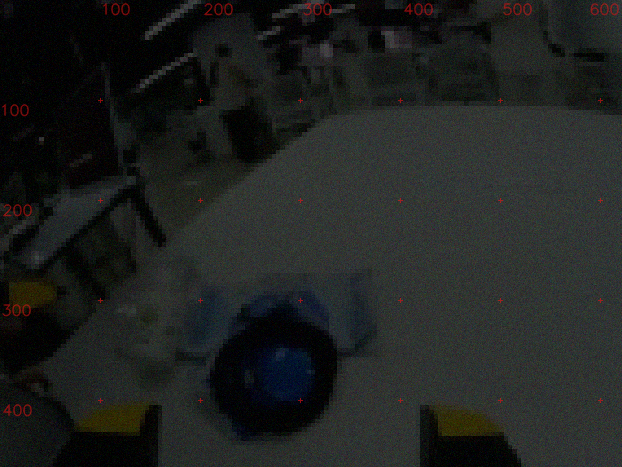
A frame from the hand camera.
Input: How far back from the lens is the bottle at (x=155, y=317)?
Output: 309 millimetres
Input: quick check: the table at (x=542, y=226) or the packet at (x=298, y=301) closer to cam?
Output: The packet
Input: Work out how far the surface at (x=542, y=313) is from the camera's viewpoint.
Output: 251 millimetres
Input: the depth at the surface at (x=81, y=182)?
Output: 625 millimetres
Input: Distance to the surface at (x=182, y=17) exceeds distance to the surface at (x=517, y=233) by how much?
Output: 3382 millimetres
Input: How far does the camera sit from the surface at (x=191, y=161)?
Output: 4081 millimetres
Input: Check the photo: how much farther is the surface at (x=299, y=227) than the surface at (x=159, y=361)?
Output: 214 millimetres
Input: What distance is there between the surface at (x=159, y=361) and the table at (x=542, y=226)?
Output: 496 millimetres
